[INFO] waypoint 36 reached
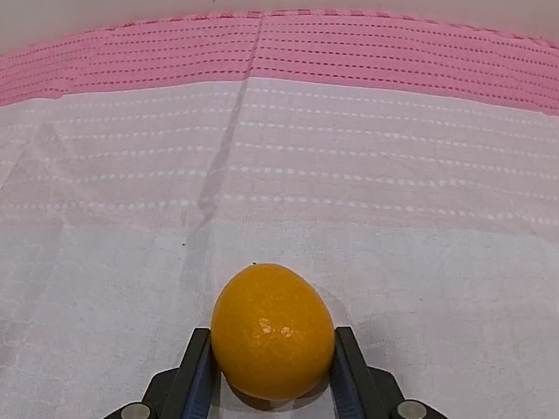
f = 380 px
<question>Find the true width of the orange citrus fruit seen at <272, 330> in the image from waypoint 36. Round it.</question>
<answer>around 3 centimetres</answer>
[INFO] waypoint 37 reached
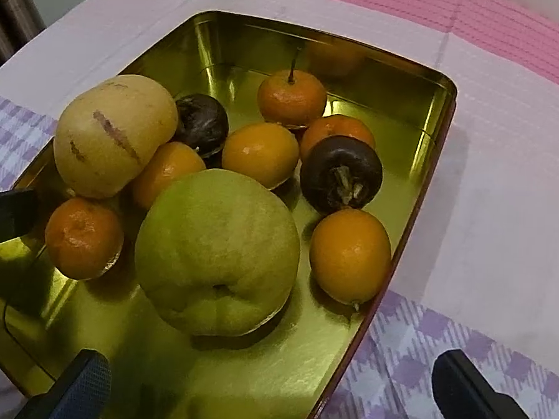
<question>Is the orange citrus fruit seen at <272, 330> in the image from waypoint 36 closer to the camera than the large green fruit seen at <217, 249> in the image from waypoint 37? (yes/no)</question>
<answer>yes</answer>
